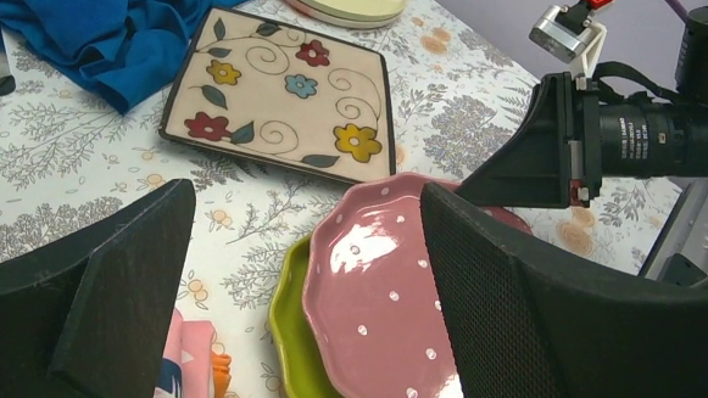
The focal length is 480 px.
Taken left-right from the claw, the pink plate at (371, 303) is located four centimetres right.
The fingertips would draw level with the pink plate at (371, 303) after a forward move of four centimetres.
